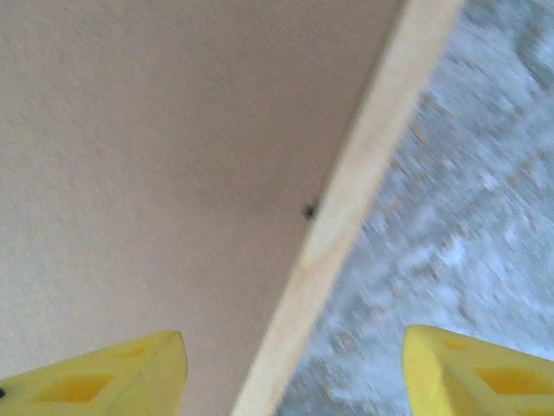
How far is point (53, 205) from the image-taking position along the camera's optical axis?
132mm

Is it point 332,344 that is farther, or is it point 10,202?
point 332,344

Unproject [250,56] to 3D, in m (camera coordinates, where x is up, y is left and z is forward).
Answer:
(0.049, 0.009, 0.123)

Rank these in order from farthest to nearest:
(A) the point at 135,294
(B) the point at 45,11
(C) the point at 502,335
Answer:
(C) the point at 502,335
(A) the point at 135,294
(B) the point at 45,11

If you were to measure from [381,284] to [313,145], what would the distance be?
6.5cm

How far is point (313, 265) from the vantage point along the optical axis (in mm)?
144

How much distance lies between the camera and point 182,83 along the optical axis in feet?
0.405

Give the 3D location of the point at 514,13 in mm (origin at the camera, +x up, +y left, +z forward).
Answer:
(66, -81, 126)

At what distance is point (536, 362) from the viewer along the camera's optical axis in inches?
2.74

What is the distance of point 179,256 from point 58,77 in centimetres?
7.1

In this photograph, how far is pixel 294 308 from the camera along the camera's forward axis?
0.149 metres

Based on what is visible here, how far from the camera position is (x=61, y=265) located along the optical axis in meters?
0.140

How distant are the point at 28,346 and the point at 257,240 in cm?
9.7

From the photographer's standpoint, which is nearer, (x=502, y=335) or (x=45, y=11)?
(x=45, y=11)

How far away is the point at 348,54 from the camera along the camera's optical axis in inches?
4.90

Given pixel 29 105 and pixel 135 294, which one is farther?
pixel 135 294

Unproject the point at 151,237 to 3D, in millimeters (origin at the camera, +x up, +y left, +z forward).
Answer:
(-10, 45, 140)

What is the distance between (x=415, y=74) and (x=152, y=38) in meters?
0.085

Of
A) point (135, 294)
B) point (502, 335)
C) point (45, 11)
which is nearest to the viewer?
point (45, 11)

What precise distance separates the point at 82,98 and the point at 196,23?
0.043 m

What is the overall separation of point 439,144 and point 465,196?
2.5cm

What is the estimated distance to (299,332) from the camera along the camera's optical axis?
0.499ft

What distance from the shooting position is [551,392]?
0.061 meters
